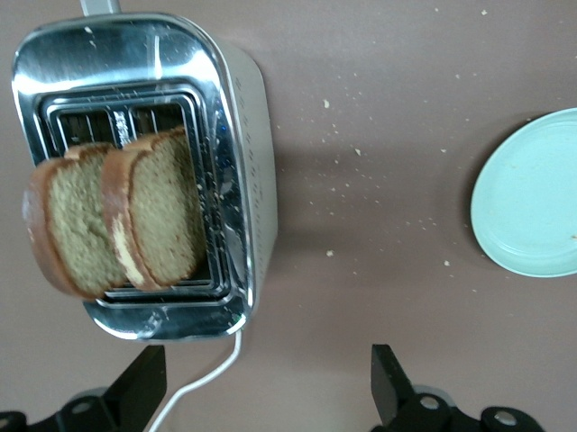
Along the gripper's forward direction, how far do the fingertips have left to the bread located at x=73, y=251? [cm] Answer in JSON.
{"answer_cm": 6.6}
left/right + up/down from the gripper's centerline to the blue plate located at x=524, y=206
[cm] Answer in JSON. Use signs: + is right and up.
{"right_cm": 28.6, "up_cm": 5.6}
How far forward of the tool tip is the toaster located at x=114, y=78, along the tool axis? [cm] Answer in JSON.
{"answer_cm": 7.2}
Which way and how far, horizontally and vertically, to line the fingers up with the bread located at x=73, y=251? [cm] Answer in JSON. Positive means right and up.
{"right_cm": -13.3, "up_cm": 3.6}
